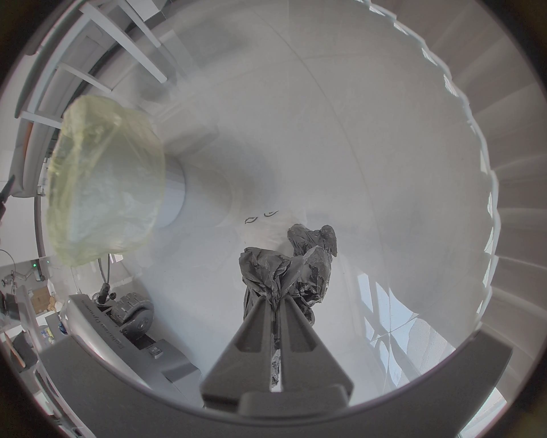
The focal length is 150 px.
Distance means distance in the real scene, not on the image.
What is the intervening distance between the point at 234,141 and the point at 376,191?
410mm

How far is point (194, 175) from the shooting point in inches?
14.44

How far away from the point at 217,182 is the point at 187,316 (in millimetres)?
402

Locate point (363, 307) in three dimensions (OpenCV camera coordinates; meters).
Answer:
(0.247, 0.240, 0.327)

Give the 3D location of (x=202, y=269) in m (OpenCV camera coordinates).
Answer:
(-0.189, 0.132, 0.361)

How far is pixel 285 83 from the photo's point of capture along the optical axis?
380mm

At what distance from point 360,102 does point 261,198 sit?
0.46m

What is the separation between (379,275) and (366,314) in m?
0.12

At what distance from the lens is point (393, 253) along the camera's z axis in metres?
0.33

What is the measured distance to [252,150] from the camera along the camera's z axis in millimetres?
370

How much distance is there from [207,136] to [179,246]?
1.083 ft

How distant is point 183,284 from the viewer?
1.196ft

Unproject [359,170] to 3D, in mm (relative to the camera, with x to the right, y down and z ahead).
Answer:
(230, -129, 350)

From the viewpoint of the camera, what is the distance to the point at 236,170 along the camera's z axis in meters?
0.36

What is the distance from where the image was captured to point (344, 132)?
0.36 meters

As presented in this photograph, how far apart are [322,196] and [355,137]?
0.21 m

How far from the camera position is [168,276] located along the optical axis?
14.54 inches

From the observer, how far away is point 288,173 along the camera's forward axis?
0.36 meters
